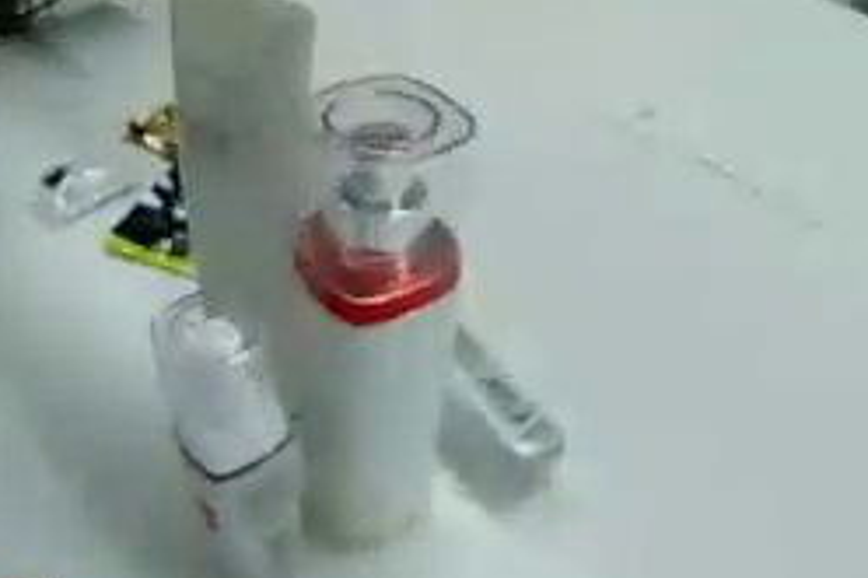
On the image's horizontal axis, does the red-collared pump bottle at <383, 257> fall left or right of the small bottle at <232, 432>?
Right.
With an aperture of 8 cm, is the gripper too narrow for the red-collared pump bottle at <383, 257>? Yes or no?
No.
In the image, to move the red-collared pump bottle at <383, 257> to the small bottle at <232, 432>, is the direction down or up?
Down.
